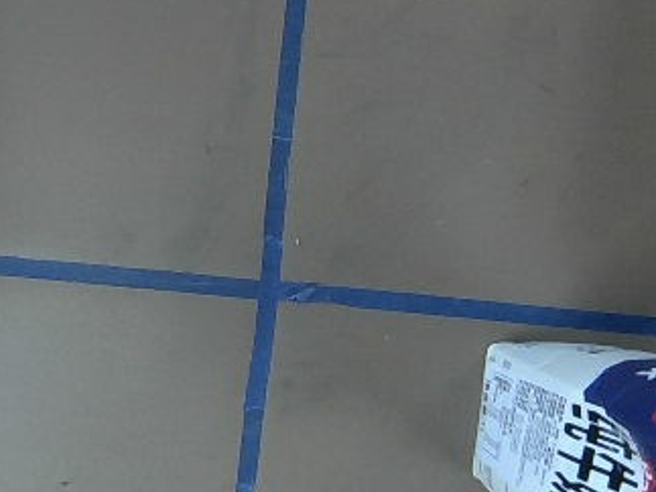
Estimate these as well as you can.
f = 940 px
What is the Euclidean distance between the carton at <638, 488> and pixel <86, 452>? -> 10.5 inches
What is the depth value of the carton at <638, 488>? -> 13.9 inches
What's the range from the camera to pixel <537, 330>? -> 19.3 inches
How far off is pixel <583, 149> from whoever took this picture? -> 19.1 inches
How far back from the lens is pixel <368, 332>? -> 19.0 inches
